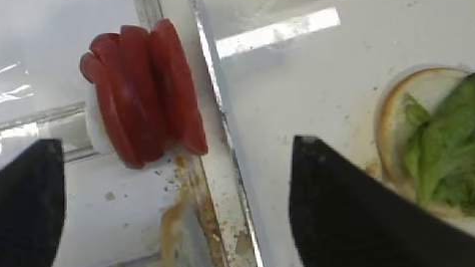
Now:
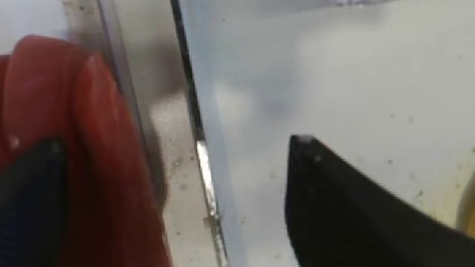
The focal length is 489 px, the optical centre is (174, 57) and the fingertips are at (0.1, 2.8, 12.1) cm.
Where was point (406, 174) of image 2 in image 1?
[335, 106]
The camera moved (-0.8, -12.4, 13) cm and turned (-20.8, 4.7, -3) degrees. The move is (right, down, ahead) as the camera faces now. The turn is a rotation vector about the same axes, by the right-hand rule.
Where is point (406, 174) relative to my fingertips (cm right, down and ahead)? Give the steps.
Same point in image 1: (335, 106)
Lens distortion: small
With the camera's turn undone = (335, 106) rotated by (20.8, -4.7, 3) degrees = (297, -66)
Disparity in y = -66 - 174 = -240 px
Pixels from centre = -66 - 57 = -123 px
Depth = (focal length * move down - pixels from centre * move ahead) / disparity = (489 * (-12.4) - (-123) * 13) / (-240) = (-6063.6 - (-1599)) / (-240) = -4464.6 / (-240) = 18.6 cm
Right of the camera = (x - centre x) * depth / focal length = (406 - 174) * 18.6 / 489 = 8.8 cm
Down from the camera = (y - centre y) * depth / focal length = (174 - 57) * 18.6 / 489 = 4.5 cm
From the fingertips = (right, down, depth) - fingertips = (8.8, 4.5, 18.6) - (0.1, 2.8, 12.1) = (8.7, 1.7, 6.5) cm
Is that point where the fingertips would close? no
